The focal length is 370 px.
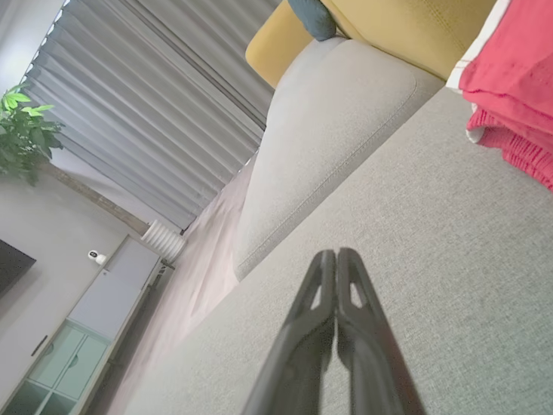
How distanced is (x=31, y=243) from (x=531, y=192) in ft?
11.56

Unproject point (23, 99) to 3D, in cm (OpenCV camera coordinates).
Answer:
(-208.8, -88.7, 342.8)

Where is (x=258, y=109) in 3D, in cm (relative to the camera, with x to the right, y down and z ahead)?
(-16.8, -98.7, 388.5)

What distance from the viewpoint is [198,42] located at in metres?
3.67

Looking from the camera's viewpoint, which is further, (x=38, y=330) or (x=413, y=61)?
(x=38, y=330)

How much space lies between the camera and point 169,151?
415.9 centimetres

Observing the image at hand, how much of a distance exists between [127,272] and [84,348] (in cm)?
75.0

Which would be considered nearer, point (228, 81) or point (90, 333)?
point (90, 333)

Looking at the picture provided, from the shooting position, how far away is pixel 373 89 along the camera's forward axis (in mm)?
711

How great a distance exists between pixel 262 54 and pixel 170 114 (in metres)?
1.51

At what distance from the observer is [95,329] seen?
254.2 centimetres

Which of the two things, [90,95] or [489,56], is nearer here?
[489,56]

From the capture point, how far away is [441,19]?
50.6cm

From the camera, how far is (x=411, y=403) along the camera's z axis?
0.06 metres

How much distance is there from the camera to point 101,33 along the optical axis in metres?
3.69

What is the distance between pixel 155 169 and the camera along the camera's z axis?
426.7 centimetres

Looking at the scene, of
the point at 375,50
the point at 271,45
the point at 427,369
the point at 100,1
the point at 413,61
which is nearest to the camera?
the point at 427,369

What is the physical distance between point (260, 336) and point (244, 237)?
439 millimetres

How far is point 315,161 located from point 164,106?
355.7 centimetres

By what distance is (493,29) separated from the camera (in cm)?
20.9

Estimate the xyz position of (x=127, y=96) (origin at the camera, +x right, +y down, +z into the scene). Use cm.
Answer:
(-142.8, -107.0, 393.3)

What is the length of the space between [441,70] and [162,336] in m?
2.18

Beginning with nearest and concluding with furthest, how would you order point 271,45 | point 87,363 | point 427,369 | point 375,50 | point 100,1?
point 427,369 < point 375,50 < point 87,363 < point 271,45 < point 100,1
